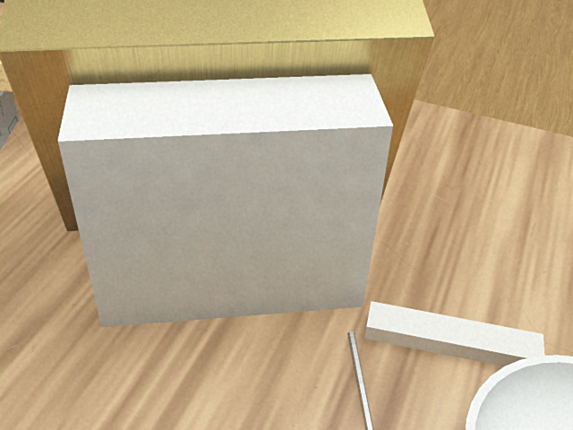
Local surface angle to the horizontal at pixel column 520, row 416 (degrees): 41 deg
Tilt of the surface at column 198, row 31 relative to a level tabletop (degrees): 15 deg
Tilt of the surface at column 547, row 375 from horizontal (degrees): 69 deg
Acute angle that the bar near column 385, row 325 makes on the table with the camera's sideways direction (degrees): 13 deg
